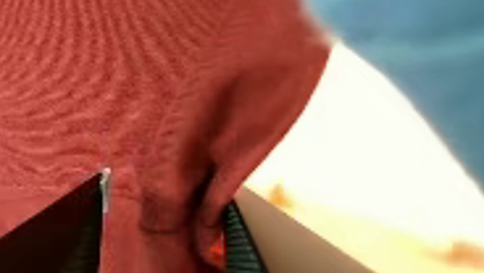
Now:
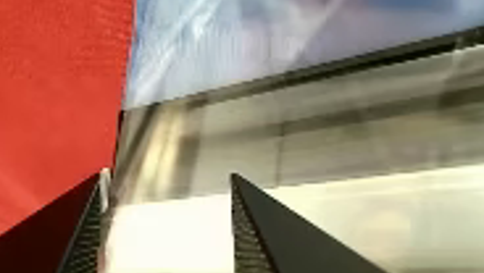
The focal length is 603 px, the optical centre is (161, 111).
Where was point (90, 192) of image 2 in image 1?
on the gripper
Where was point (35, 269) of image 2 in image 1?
on the gripper
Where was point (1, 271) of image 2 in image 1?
on the gripper
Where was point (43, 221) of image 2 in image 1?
on the gripper
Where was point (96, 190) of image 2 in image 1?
on the gripper
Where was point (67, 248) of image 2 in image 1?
on the gripper
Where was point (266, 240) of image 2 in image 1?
on the gripper
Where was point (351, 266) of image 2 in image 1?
on the gripper
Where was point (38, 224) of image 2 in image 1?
on the gripper
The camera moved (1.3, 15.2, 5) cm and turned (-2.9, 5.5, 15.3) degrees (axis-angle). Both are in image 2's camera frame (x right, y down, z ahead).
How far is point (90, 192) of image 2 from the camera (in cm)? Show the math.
In image 1: it moves with the camera, so can't triangulate
Depth ≈ 17.7 cm
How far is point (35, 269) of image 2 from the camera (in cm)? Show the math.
In image 1: it moves with the camera, so can't triangulate
Depth ≈ 13.2 cm
